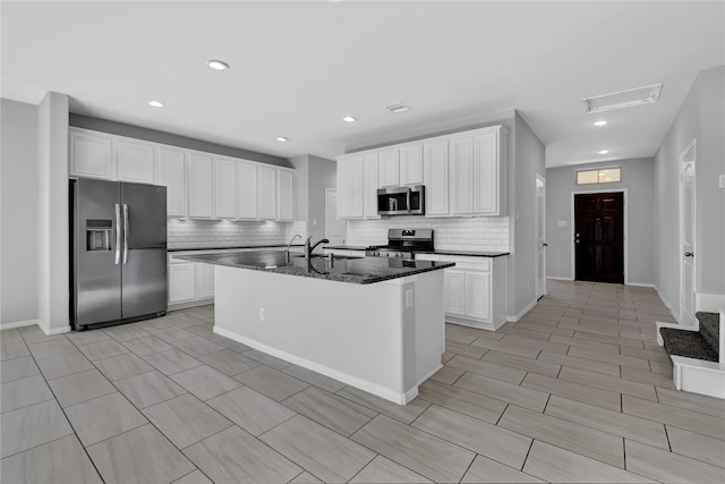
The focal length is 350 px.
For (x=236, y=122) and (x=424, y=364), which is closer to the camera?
(x=424, y=364)

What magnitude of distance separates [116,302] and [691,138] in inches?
272

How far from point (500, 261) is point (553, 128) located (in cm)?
241

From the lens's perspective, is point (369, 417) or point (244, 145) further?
point (244, 145)

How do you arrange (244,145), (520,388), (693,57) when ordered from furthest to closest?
(244,145)
(693,57)
(520,388)

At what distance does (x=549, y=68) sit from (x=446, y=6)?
4.90ft

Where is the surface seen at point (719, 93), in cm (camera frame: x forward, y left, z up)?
(322, -330, 137)

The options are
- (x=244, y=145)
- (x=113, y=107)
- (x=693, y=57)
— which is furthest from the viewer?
(x=244, y=145)

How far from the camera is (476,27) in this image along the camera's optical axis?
2650mm

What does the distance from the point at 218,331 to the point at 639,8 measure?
15.5ft

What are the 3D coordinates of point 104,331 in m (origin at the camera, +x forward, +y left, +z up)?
(4.16, 3.07, -1.07)

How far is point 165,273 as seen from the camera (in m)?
4.89

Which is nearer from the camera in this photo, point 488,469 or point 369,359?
point 488,469

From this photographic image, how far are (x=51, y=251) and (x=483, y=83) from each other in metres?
5.14

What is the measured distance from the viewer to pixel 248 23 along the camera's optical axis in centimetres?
260

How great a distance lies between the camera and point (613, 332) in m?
4.03

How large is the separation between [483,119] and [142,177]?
190 inches

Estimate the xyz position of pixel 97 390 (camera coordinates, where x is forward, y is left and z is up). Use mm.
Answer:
(2604, 1975, -1108)

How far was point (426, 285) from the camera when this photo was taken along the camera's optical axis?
2752 millimetres

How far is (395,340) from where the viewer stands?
241 centimetres

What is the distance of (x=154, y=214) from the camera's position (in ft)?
15.5

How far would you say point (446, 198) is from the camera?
4.78 m

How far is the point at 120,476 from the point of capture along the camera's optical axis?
169cm
